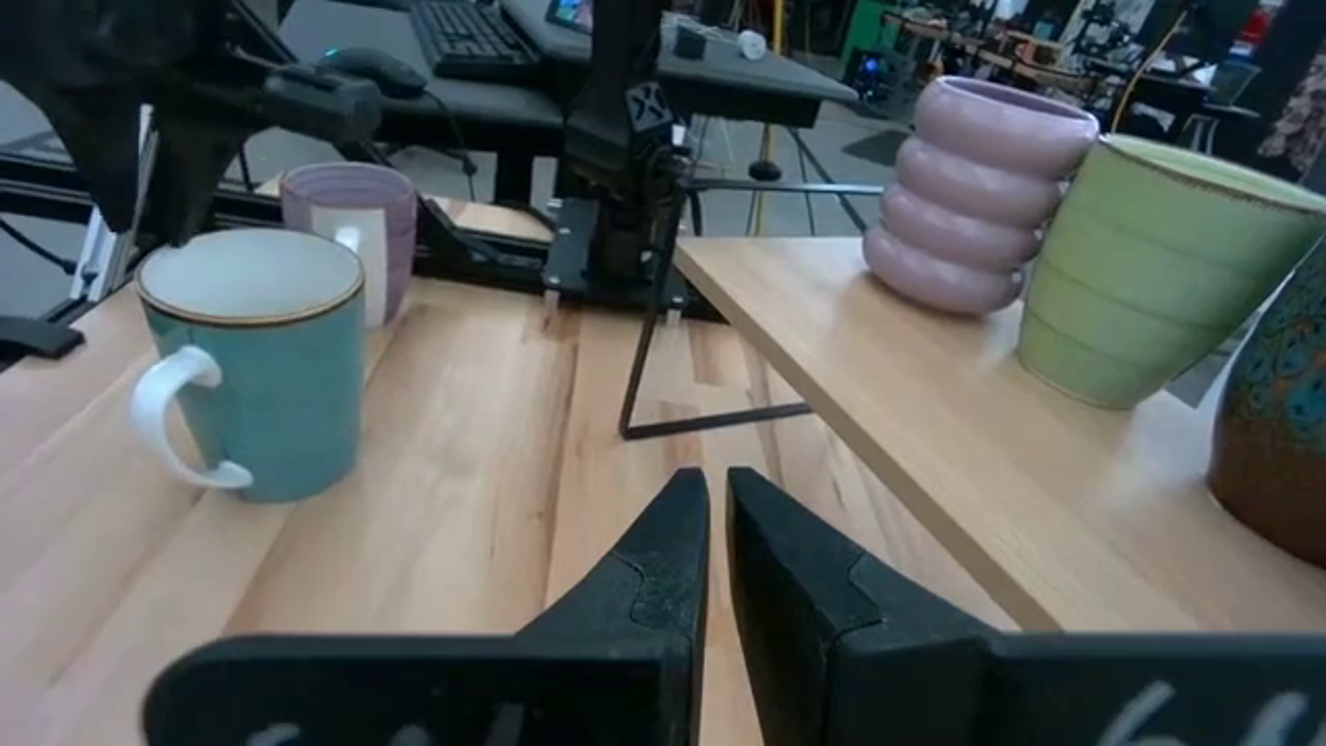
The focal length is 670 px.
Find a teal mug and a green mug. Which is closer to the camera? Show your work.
Teal mug: pixel (251, 293), depth ≈ 31.8 cm
Green mug: pixel (1182, 235), depth ≈ 25.2 cm
Compare the depths: 25.2 < 31.8
Answer: green mug
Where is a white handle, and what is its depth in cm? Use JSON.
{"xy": [187, 369], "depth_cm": 28.2}
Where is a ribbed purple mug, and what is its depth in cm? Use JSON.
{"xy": [347, 199], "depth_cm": 46.4}
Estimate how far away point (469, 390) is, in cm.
46.8
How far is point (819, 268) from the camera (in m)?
0.381
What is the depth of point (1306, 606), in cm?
22.2
